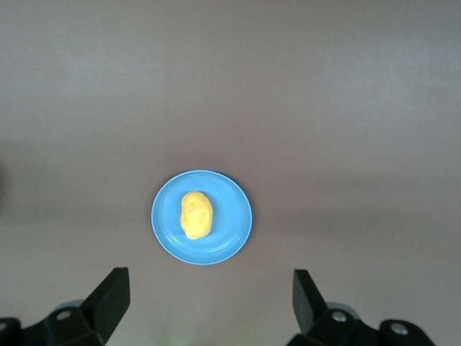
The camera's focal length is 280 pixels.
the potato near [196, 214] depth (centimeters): 52
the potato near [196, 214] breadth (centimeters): 6
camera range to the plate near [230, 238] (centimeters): 57
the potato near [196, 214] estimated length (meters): 0.09
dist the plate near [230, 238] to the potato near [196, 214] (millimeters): 98
